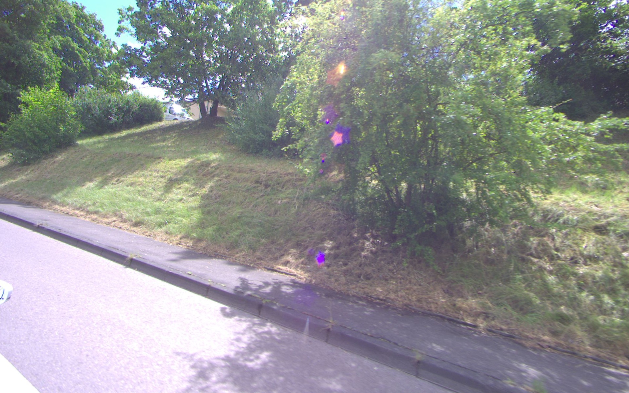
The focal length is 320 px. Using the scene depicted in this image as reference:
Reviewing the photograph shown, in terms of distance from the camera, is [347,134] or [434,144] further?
[434,144]

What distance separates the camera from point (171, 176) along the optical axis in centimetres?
1167

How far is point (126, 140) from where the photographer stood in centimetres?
2039

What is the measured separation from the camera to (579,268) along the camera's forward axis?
16.8 feet

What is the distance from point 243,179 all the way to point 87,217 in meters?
4.83

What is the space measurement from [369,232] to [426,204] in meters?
1.41

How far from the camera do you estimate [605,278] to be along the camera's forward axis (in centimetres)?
481

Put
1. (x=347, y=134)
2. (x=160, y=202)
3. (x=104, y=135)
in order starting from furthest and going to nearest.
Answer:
1. (x=104, y=135)
2. (x=160, y=202)
3. (x=347, y=134)

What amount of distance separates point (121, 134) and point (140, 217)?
61.0ft

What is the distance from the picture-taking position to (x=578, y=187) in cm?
742

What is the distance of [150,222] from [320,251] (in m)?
5.07

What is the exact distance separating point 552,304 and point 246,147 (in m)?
12.6

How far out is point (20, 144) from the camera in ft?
58.9

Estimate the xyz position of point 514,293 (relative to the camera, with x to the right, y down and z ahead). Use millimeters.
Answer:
(2962, 1270, 4816)

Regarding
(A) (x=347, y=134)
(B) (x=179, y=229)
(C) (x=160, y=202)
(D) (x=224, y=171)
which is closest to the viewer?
(A) (x=347, y=134)

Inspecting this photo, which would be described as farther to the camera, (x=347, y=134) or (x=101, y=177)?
(x=101, y=177)

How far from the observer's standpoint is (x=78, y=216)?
33.0 ft

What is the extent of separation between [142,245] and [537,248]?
7746 millimetres

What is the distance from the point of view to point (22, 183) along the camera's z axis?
14320 mm

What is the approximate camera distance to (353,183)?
20.3ft

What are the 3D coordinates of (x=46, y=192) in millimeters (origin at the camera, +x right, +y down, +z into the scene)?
(-10561, -488, 12655)

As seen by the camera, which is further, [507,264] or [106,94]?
[106,94]

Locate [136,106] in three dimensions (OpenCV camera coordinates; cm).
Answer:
(-1581, -840, 2843)
